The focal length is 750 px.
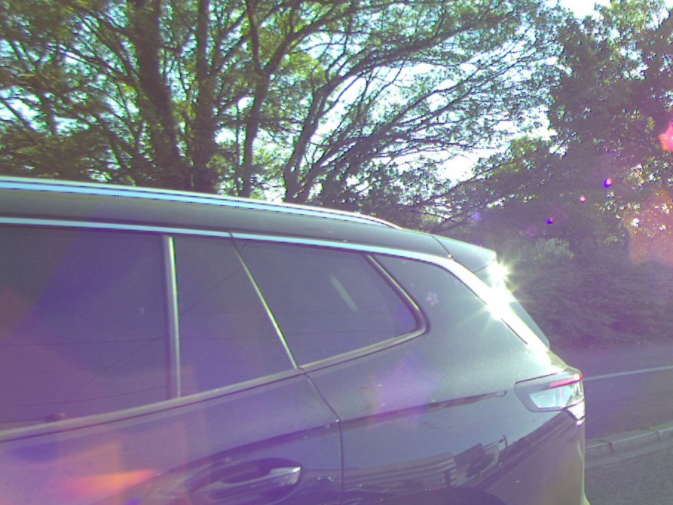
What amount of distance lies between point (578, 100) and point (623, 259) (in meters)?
2.87

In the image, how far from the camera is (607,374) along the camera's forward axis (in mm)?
8317

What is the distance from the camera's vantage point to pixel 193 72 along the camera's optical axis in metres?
10.4

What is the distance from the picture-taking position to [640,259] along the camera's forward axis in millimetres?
12359

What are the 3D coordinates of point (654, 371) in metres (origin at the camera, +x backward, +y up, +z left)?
(-8.57, -1.40, -3.87)

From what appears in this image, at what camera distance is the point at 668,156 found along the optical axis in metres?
20.6

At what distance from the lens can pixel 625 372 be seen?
334 inches

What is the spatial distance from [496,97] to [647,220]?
12.6 meters

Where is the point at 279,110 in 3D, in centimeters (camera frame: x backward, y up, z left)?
(-972, 172, 65)

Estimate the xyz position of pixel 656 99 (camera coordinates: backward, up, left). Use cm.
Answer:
(-1984, 416, -899)

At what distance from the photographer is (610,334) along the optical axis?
36.2 feet

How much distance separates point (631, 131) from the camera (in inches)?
971

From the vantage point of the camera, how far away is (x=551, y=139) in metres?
14.7

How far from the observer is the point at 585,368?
349 inches
